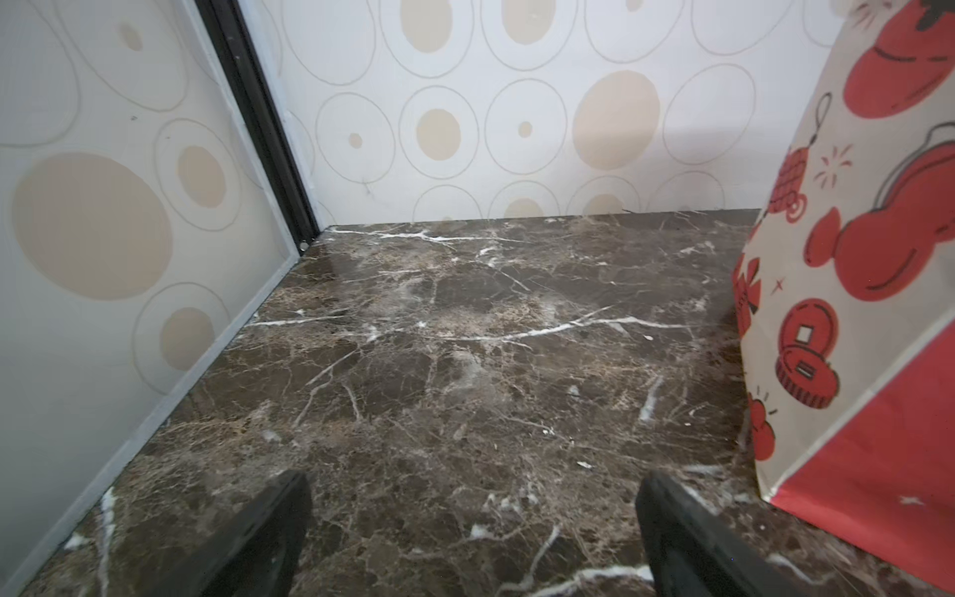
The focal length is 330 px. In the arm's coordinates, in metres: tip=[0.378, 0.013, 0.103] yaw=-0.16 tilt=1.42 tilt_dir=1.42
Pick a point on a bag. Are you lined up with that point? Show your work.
Bag: pixel (852, 320)
Going straight down, the gripper lands: below the picture
Offset right in the picture ≈ 0.161 m
Offset up in the picture ≈ 0.059 m
Picture right, in the arm's axes = (cos(yaw), sin(yaw)) = (cos(-0.16), sin(-0.16)) = (0.987, -0.159)
Picture up, in the arm's axes = (-sin(yaw), cos(yaw)) = (0.159, 0.987)
Move = offset right × picture right + offset up × picture up = 0.161 × (0.987, -0.159) + 0.059 × (0.159, 0.987) = (0.168, 0.033) m
Target = tip + move = (0.378, 0.013) + (0.168, 0.033) = (0.546, 0.046) m
Length of the move = √(0.168² + 0.033²) = 0.171 m
Lined up (within 0.02 m)? 0.171 ≥ 0.02, so no
